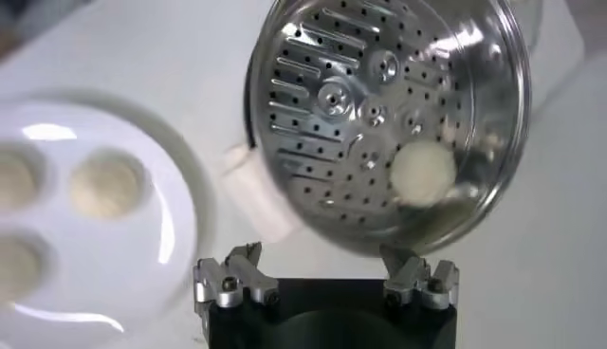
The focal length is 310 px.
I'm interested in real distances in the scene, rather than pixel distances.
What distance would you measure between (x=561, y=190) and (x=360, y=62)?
596 mm

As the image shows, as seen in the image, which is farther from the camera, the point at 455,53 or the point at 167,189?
the point at 167,189

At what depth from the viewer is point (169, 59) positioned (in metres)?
0.430

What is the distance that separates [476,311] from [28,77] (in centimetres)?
82.8

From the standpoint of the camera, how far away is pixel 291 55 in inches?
12.86

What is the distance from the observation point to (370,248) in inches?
11.52

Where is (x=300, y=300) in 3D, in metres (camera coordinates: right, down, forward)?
(-0.003, 0.061, 0.151)

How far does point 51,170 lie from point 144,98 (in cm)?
14.7

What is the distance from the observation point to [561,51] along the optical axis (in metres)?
0.631

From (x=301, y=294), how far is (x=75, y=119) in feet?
1.280

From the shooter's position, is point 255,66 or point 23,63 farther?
point 23,63

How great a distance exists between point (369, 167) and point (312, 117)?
0.090 m

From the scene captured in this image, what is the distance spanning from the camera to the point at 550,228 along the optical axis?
0.665m

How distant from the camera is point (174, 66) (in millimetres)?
432

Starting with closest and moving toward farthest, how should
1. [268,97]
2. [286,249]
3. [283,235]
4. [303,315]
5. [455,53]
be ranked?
[303,315]
[283,235]
[268,97]
[455,53]
[286,249]

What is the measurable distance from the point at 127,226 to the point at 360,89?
0.358 m

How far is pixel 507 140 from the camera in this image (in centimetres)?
33.4

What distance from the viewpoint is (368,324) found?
13.3 centimetres

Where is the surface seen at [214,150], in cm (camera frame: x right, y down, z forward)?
(-13.5, -3.8, 45.6)

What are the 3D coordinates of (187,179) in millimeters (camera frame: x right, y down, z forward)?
(-173, 6, 447)

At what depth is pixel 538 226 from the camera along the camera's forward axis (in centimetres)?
65.2

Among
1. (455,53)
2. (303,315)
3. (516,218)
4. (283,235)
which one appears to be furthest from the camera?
(516,218)

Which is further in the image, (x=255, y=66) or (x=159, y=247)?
(x=159, y=247)
